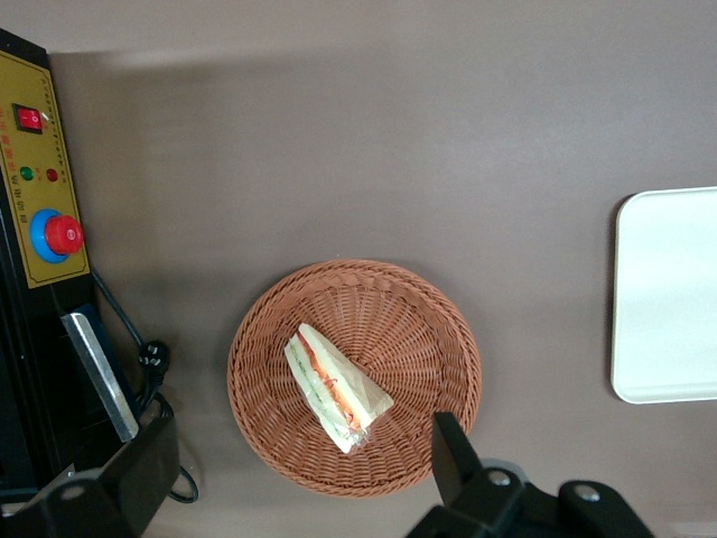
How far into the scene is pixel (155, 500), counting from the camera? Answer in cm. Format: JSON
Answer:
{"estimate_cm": 12.6}
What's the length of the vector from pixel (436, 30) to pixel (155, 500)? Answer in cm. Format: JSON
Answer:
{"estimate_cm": 51.5}
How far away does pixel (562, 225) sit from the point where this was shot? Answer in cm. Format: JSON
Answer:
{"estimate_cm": 51.8}
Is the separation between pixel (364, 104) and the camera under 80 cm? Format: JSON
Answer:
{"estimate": true}
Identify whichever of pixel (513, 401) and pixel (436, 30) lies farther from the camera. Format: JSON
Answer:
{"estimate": "pixel (513, 401)"}
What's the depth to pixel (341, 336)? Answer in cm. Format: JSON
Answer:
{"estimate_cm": 53.7}
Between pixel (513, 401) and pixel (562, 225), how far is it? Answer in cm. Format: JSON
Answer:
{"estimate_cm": 23.1}
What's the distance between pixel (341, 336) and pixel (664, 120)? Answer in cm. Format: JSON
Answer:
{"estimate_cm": 45.3}
